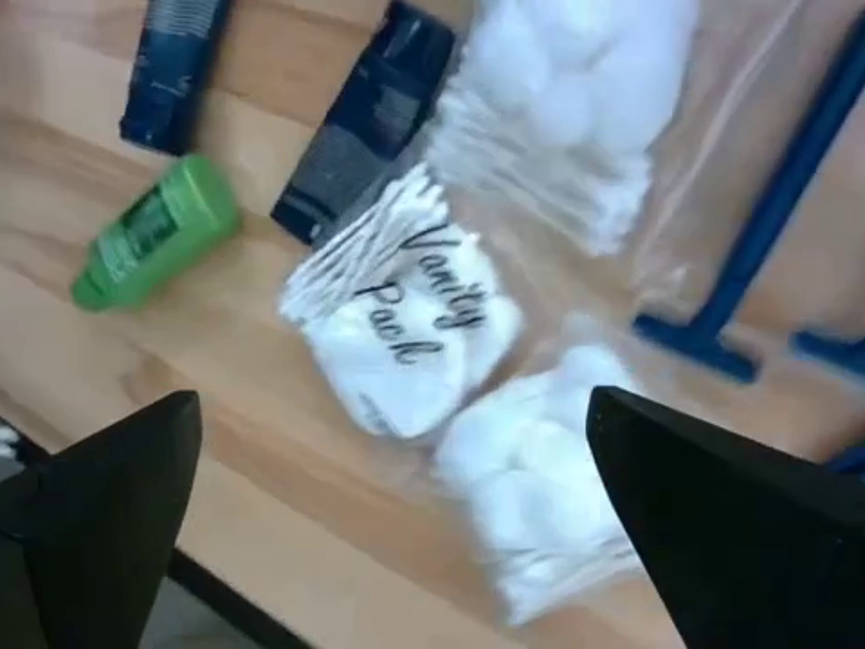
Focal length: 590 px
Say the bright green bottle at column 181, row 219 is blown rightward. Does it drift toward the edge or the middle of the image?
The middle.

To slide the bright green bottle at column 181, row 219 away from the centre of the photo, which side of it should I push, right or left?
Right.

